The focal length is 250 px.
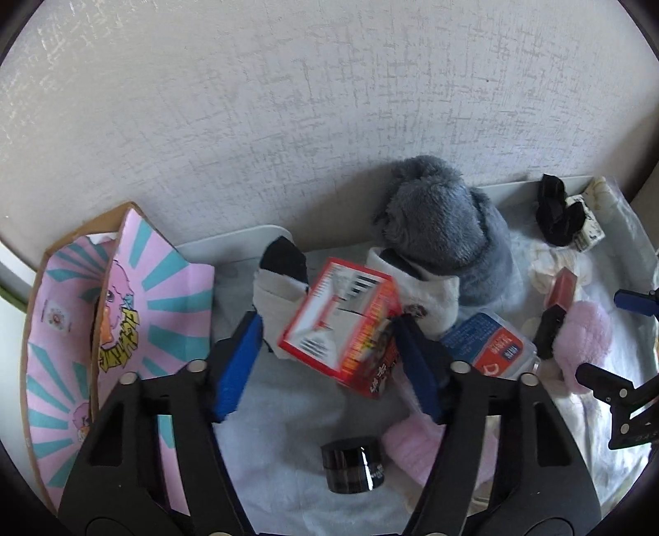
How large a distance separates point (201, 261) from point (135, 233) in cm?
8.2

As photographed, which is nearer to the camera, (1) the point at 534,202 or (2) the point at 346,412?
(2) the point at 346,412

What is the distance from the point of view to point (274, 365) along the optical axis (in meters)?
0.169

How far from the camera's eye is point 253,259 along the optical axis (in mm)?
215

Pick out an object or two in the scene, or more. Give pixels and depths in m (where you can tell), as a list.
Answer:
- grey slipper [445, 230]: 0.139 m
- panda sock [280, 284]
- red carton [341, 325]
- pink cardboard box [164, 297]
- red-and-blue label [489, 351]
- black jar [352, 466]

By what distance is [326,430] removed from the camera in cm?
14.2

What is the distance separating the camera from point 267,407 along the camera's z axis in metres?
0.154

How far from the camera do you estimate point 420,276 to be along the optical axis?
0.492 feet

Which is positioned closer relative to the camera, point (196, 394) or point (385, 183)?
point (196, 394)

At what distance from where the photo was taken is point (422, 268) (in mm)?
153

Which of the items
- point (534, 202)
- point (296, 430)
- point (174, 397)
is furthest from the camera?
point (534, 202)

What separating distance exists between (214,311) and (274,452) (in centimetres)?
12.1

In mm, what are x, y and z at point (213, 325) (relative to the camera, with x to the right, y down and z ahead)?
(-94, 49, 188)

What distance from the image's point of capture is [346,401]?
0.151m

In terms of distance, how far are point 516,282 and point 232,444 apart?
258 mm

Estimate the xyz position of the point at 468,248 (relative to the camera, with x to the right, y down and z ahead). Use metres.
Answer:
(0.088, -0.011, 0.142)

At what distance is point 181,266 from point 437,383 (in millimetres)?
201

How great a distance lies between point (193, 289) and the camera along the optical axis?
0.627 feet
